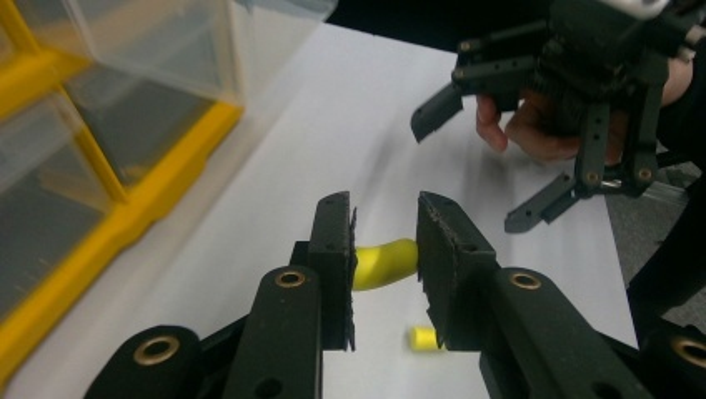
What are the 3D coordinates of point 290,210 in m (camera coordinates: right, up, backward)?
(-0.043, -0.008, -0.258)

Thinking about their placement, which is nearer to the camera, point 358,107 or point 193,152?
point 193,152

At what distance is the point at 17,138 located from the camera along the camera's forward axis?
0.142 m

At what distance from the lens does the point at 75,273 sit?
189 millimetres

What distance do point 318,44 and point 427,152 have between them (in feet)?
0.651

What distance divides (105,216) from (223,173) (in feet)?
0.279

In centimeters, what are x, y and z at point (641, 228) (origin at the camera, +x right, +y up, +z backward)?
(94.4, -9.7, -116.1)

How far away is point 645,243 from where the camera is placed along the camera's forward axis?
1.122m

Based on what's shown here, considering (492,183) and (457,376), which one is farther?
(492,183)

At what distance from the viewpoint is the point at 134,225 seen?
0.215 m

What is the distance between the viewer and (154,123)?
227 millimetres

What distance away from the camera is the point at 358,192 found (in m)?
0.275

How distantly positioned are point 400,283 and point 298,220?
8.2cm

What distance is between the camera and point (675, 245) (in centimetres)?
39.2

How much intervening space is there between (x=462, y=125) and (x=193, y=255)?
25.5 centimetres

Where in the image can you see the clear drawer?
(182,50)

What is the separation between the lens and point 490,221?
0.268m

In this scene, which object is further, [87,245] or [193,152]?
[193,152]
